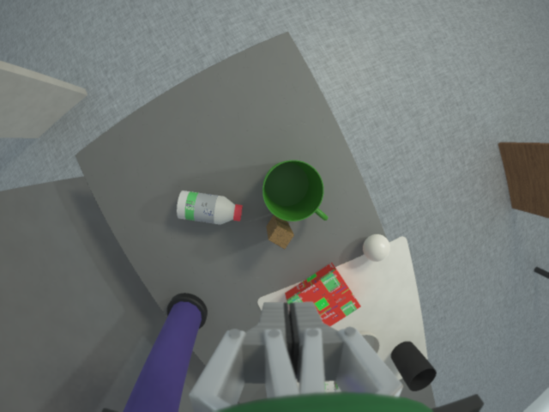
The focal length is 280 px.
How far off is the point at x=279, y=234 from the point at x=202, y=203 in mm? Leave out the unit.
148
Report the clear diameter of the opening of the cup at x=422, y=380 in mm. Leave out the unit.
76
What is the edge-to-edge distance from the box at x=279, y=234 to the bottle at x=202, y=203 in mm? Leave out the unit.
52
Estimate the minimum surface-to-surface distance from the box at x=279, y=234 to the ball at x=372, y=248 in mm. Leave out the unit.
159
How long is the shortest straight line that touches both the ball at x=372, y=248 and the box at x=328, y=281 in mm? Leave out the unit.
64
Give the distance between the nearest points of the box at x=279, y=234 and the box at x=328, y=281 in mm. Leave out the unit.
113
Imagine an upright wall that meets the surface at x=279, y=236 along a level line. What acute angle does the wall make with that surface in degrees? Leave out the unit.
90
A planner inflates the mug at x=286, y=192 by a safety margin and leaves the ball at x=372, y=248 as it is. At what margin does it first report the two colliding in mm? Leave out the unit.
111
